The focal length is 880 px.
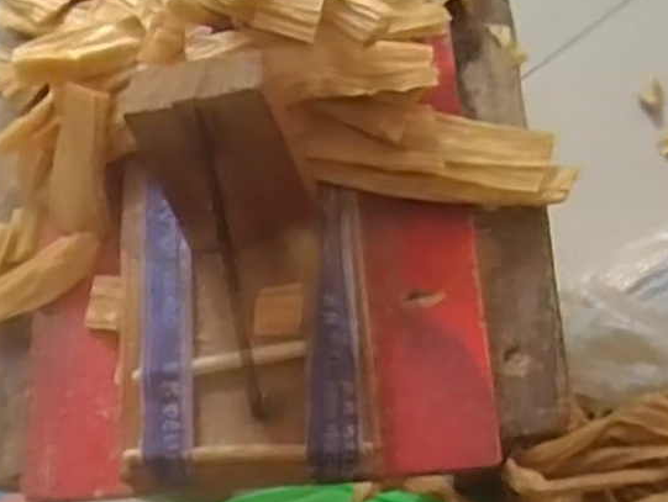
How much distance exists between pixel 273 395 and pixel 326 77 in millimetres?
109

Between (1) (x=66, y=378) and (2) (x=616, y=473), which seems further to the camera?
(2) (x=616, y=473)

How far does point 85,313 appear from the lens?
12.97 inches

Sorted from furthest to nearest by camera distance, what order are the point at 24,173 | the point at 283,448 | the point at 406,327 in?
1. the point at 24,173
2. the point at 406,327
3. the point at 283,448

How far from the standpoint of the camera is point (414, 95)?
319 millimetres

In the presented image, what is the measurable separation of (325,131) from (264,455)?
4.52 inches

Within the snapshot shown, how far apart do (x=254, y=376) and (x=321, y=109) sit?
0.318 feet

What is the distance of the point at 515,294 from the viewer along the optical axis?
333mm

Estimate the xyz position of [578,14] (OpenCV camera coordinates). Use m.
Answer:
(0.242, -0.235, 0.871)

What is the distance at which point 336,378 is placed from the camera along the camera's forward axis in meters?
0.292

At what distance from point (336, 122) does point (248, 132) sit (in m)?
0.053

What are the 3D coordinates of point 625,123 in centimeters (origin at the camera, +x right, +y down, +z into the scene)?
(27.5, -12.0, 82.8)

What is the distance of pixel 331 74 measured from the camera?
0.300 m

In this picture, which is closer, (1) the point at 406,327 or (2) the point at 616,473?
(1) the point at 406,327

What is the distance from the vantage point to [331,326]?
0.298 metres

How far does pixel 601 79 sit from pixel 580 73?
0.021 m

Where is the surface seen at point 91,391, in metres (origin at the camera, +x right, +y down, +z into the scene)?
(-0.089, 0.052, 0.323)

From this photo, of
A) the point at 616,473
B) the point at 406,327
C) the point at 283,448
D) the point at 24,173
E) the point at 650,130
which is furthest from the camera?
the point at 650,130

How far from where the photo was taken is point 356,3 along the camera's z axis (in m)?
0.300

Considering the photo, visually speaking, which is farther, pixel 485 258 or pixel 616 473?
pixel 616 473

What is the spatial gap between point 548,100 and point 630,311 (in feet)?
1.023

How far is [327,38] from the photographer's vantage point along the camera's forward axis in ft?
0.992

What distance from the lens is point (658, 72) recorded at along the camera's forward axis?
2.760 ft
